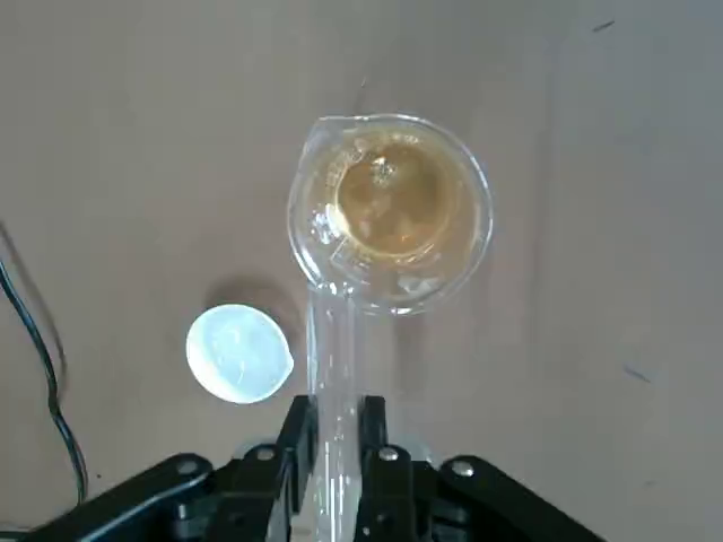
### How far is the point at (476, 63) from the test tube near (333, 361)?
1) 44 cm
2) 17 cm
3) 28 cm
2)

### i need the depth for the test tube near (333, 361)
1) 10 cm
2) 5 cm
3) 19 cm
4) 38 cm
3)

### For this photo, is the point at (264, 497) or the point at (416, 401) closer to the camera?
1) the point at (416, 401)
2) the point at (264, 497)
2)

### Checking: how far is the point at (328, 346) from my camera right now?
1) 40 cm
2) 19 cm
2)

### If you measured from the camera, how much farther would the point at (624, 475) be than the point at (476, 63)? Roughly is fine.
6 cm

### Depth reading at the point at (463, 78)?
1) 51 cm
2) 24 cm
3) 111 cm
2)

### Length of the straight line joining the point at (463, 78) and the point at (671, 277)?
1) 80 cm
2) 8 cm
3) 17 cm
4) 37 cm
3)

### Report the depth value at the point at (671, 277).
1) 8 cm
2) 26 cm
3) 14 cm
2)

